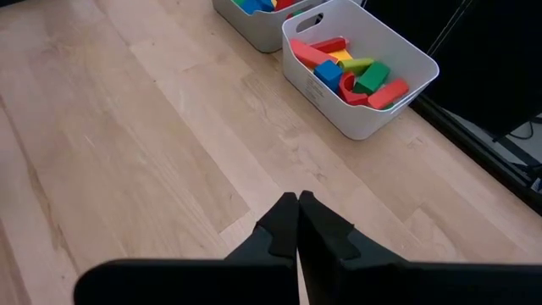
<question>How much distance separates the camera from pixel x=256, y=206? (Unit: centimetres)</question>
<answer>34.2 cm</answer>
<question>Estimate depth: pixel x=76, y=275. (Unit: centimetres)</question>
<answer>29.1 cm</answer>
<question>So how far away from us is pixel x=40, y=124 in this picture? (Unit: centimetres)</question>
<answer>37.7 cm</answer>
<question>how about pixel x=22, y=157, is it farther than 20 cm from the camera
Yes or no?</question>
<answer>Yes</answer>
